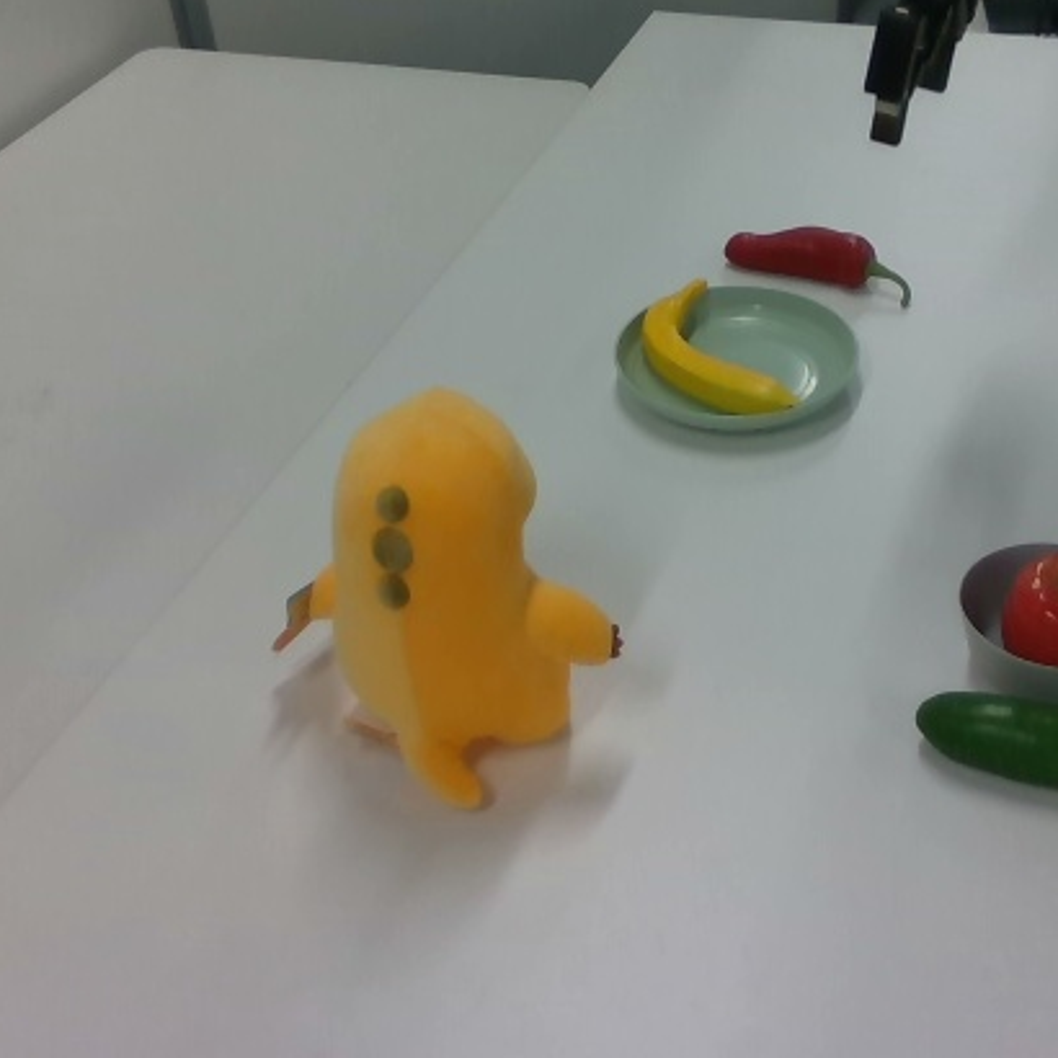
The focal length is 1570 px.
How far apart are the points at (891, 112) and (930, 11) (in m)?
0.071
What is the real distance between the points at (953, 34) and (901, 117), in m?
0.091
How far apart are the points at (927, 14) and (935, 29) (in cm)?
1.9
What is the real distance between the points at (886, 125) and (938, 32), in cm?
7.0
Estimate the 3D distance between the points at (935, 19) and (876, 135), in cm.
8.6
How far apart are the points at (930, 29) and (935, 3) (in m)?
0.018
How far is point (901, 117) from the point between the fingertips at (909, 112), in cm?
5.5
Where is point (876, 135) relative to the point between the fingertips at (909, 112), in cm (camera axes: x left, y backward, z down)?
3.2, 3.9, 2.4
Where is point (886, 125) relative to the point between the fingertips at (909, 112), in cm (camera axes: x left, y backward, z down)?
2.7, 4.9, 1.9
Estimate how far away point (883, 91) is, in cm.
105.6
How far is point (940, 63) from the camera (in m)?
1.151
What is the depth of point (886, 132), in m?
1.092
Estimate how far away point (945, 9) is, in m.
1.061
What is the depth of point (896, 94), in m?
1.051
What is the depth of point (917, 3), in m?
1.049
